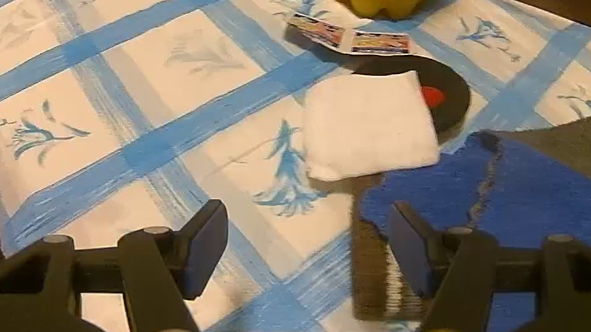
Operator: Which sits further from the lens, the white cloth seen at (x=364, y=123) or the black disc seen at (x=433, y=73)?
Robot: black disc
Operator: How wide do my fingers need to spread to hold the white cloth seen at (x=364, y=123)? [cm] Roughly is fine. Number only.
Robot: 7
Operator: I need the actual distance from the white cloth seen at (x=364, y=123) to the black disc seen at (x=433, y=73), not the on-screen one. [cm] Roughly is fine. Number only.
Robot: 8
